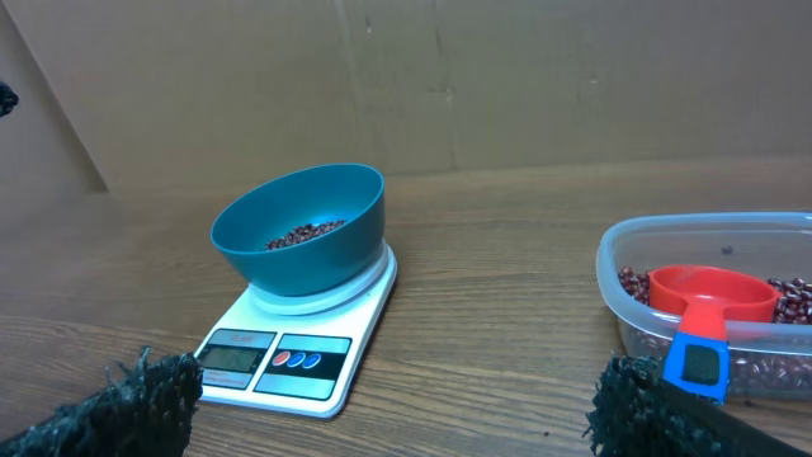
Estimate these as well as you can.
please estimate depth for the blue bowl @ x=327, y=192
[A] 47 centimeters
[B] 95 centimeters

A

The blue bowl @ x=327, y=192 — how wide is it in reality?
[A] 8 centimeters
[B] 14 centimeters
[C] 5 centimeters
[D] 23 centimeters

B

So how far is the white scale @ x=281, y=351 from the blue bowl @ x=327, y=192?
[A] 19 centimeters
[B] 4 centimeters
[C] 2 centimeters
[D] 9 centimeters

A

